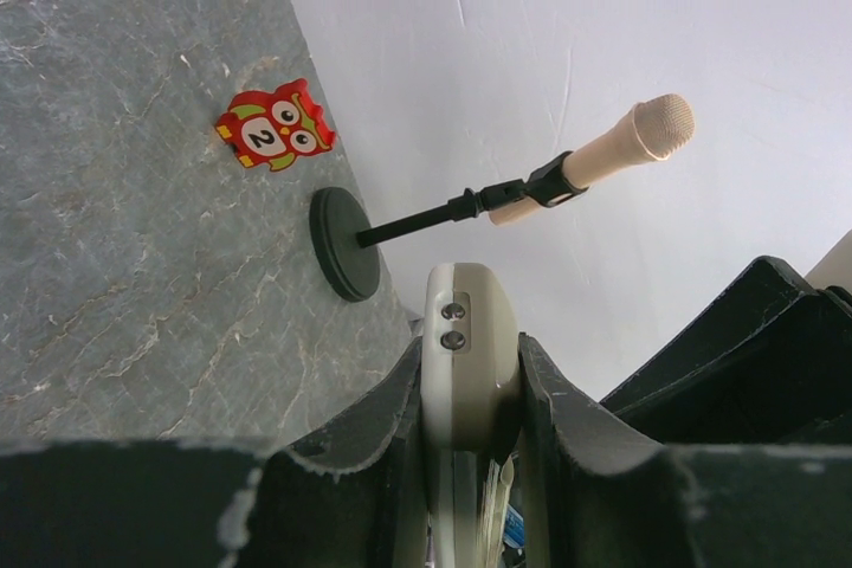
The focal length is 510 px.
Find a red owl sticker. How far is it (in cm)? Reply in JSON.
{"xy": [272, 127], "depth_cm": 34.9}
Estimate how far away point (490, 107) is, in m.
0.617
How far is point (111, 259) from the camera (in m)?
0.243
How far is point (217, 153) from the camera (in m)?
0.345
